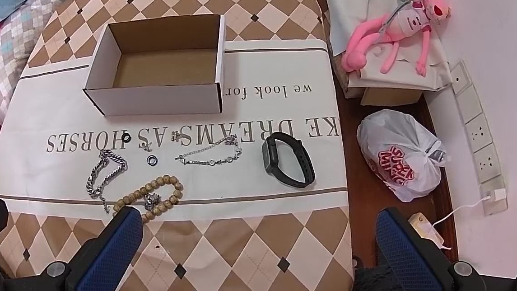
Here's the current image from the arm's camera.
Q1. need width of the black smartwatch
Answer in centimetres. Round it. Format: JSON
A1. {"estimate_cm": 8}

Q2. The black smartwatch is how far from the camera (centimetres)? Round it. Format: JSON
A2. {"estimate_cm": 33}

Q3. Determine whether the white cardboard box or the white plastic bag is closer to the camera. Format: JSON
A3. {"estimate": "white cardboard box"}

